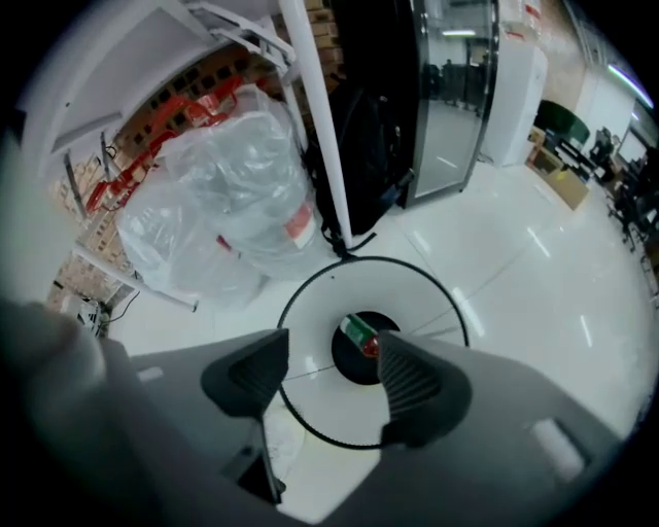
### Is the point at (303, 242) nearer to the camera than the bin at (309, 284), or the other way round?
Looking at the bin at (309, 284) and the point at (303, 242), what sits nearer the lens is the point at (303, 242).

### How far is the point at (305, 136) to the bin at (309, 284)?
The point at (305, 136) and the bin at (309, 284) are 53.6 cm apart.

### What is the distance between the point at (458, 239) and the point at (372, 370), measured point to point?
In the real scene, the point at (458, 239) and the point at (372, 370) are separated by 52.9 cm, point to point.

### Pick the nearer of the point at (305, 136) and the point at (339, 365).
Weighing the point at (305, 136) against the point at (339, 365) for camera distance, the nearer is the point at (339, 365).

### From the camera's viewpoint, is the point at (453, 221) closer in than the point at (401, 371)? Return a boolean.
False

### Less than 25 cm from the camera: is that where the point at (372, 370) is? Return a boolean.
False

